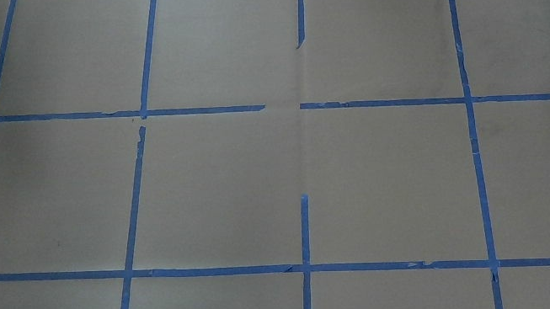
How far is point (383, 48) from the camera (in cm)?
91.8
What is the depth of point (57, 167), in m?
0.86
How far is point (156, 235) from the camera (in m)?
0.82
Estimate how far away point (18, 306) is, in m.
0.78
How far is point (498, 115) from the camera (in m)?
0.86
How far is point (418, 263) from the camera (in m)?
0.78
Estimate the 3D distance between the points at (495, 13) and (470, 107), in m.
0.17
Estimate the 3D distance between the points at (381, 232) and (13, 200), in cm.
52.5
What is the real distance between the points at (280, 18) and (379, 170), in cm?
29.8
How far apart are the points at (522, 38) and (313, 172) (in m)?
0.39
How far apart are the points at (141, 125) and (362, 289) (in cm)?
39.9
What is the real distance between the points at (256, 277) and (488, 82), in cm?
44.6
